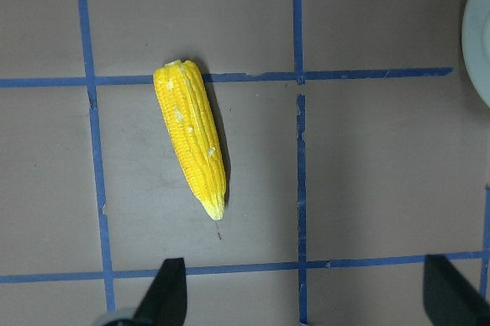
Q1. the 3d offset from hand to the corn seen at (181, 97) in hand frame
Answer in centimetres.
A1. 10 to the left, 6 up, 25 forward

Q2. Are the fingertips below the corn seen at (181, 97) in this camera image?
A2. yes

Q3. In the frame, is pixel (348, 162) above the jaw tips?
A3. yes

